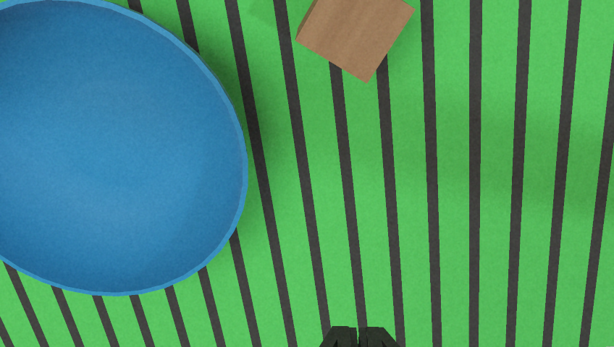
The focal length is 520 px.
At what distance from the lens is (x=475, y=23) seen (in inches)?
11.73

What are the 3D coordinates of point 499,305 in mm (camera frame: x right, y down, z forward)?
(142, 98, 381)

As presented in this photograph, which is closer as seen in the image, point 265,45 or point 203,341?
point 265,45

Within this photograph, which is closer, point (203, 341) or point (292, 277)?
point (292, 277)

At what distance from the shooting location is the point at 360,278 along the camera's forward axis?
37.3cm

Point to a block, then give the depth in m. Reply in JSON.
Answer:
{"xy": [353, 32], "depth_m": 0.259}

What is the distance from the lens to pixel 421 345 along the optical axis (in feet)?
1.304

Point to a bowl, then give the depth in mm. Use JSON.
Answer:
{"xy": [111, 150], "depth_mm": 330}

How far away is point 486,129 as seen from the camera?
1.064 feet

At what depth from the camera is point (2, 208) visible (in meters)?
0.322

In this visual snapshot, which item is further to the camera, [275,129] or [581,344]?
[581,344]

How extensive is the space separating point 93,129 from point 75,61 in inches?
1.72

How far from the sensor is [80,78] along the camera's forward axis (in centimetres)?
31.1

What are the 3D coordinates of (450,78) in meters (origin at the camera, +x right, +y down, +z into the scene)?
(0.086, -0.058, 0.311)

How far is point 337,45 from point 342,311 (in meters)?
0.210

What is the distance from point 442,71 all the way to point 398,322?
191mm

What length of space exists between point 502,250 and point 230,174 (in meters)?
0.197

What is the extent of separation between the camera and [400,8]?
0.832 feet

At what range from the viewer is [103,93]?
31.5cm
